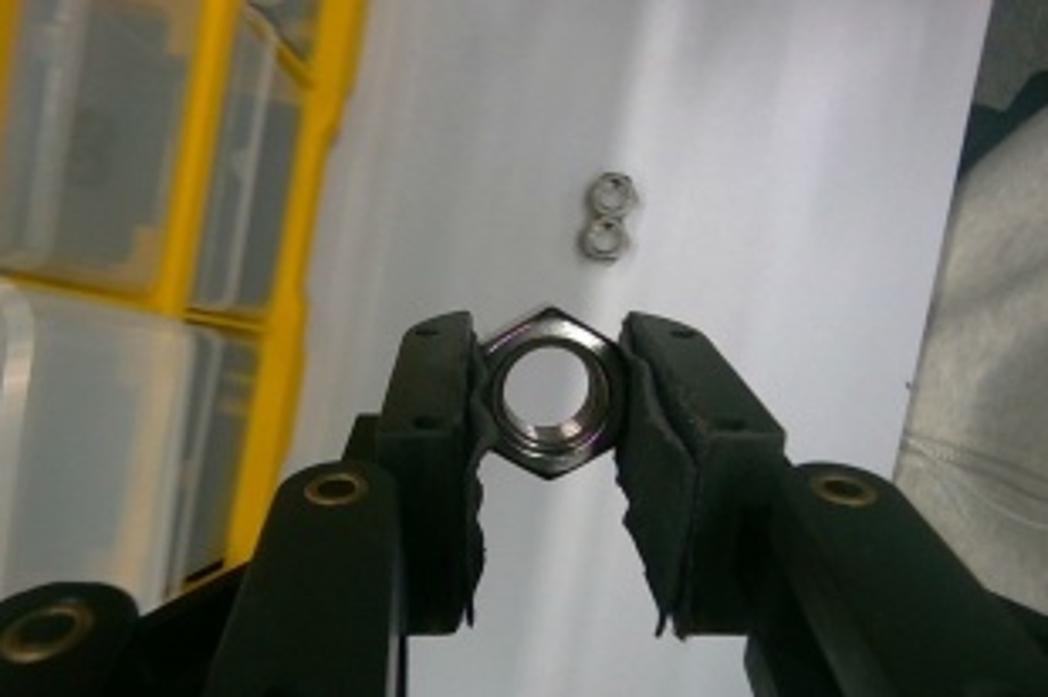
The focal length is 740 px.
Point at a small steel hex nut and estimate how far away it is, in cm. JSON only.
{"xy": [545, 448], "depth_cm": 11.3}
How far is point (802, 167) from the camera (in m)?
0.354
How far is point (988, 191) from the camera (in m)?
0.382
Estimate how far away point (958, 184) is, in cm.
39.3
